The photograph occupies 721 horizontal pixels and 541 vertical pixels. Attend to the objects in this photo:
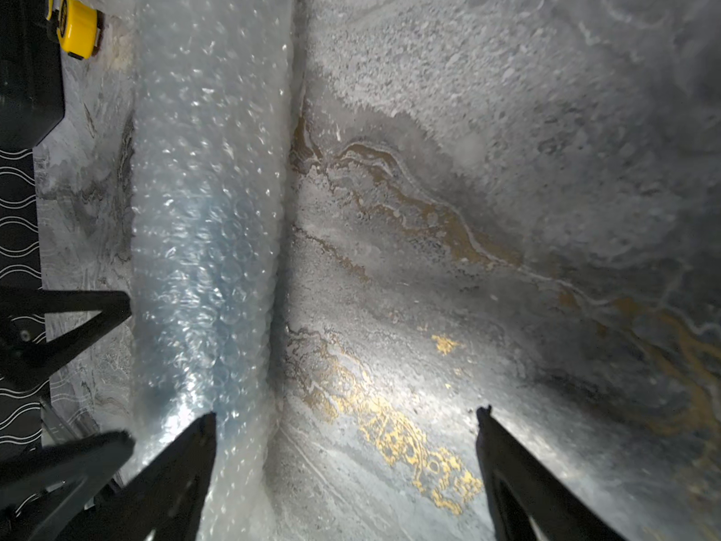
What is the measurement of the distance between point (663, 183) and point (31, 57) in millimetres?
621

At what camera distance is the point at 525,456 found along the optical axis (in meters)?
0.078

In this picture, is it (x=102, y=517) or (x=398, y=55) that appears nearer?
(x=102, y=517)

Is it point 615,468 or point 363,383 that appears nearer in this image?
point 615,468

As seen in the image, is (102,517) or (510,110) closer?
(102,517)

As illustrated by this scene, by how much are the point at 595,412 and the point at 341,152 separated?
14.3cm

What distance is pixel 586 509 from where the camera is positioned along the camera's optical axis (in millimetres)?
64

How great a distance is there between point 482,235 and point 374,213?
50 mm

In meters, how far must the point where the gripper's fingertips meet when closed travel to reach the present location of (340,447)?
0.080

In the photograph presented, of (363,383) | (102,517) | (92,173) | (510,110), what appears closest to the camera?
(102,517)

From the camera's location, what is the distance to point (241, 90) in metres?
0.137

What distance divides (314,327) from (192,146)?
102 millimetres

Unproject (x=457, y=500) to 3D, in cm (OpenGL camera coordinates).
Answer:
(4.2, -9.2, -13.3)

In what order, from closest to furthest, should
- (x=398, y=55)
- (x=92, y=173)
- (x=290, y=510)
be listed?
(x=398, y=55) → (x=290, y=510) → (x=92, y=173)

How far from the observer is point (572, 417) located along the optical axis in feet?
0.356

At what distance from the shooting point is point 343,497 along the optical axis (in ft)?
0.546

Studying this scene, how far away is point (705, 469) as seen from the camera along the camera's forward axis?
9.3 cm

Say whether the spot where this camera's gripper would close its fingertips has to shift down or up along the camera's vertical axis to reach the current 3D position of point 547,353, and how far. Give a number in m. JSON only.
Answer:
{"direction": "up", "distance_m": 0.022}

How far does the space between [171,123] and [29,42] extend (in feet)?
1.506

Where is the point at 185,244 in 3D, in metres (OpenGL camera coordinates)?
(-0.083, 0.012, -0.140)

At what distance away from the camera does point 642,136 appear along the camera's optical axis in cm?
9.5

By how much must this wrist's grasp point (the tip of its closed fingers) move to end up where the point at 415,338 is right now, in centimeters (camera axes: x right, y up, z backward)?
(2.7, 2.1, -4.2)

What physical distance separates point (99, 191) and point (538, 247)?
1.414ft

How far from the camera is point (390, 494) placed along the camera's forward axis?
0.150 metres

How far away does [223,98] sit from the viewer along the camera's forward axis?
13.4 centimetres

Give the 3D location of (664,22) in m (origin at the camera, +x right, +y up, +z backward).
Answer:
(0.089, 0.068, -0.091)

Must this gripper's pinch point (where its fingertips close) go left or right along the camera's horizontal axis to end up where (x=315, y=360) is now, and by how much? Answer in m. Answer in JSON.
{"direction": "left", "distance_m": 0.023}
